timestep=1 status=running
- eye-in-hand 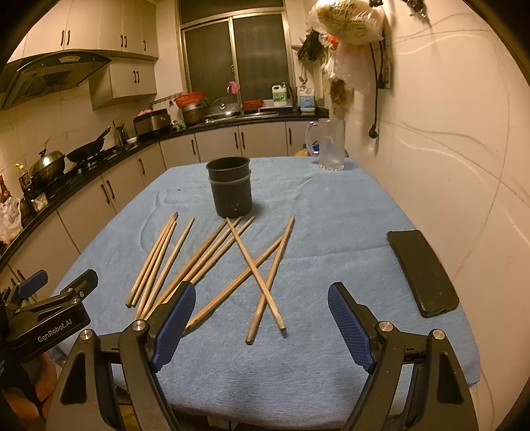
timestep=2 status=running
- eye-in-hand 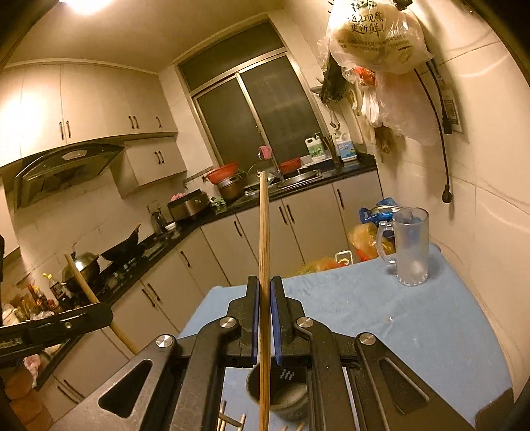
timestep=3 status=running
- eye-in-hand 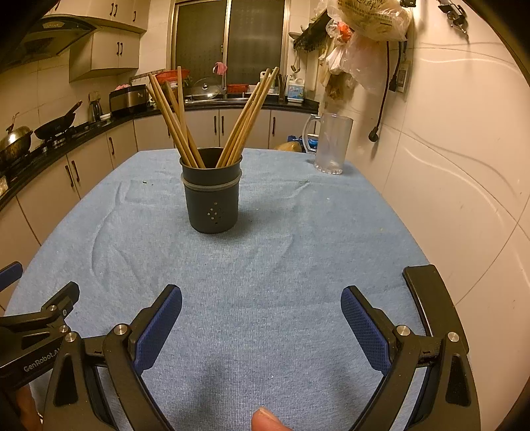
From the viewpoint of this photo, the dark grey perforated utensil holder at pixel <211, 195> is 9.5 inches away.
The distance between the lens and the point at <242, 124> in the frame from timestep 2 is 71.5 inches.
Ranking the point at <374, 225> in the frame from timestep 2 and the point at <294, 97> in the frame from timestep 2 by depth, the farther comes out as the point at <294, 97> in the frame from timestep 2.
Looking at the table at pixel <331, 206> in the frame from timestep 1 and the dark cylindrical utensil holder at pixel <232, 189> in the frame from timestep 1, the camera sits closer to the dark cylindrical utensil holder.
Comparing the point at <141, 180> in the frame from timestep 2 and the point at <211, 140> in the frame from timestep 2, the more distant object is the point at <211, 140> in the frame from timestep 2.
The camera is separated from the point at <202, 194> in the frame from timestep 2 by 66.6 inches.
